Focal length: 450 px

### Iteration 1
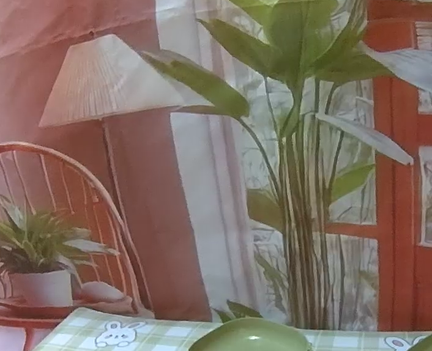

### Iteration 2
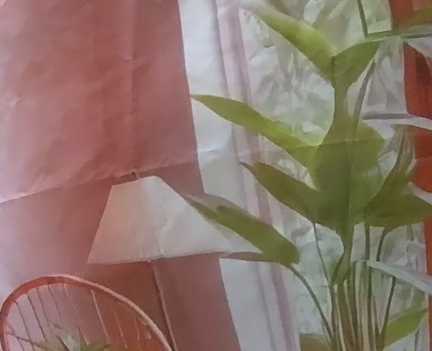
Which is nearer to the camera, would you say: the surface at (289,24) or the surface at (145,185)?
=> The surface at (289,24)
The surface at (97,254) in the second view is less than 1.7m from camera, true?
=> Yes
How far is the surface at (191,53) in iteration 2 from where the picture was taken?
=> Approximately 0.619m
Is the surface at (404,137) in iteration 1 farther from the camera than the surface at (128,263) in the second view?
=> No
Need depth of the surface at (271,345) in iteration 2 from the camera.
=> Approximately 0.636m
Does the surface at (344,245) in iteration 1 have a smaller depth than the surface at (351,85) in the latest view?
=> No
